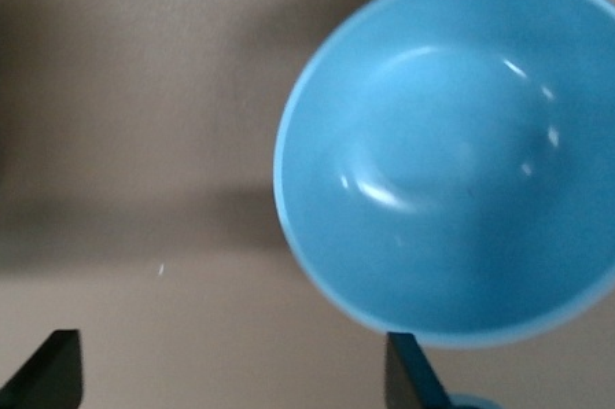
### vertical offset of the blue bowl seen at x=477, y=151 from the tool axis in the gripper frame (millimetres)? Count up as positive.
62

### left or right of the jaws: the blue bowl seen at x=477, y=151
right

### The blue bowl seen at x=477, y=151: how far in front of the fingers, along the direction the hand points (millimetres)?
64

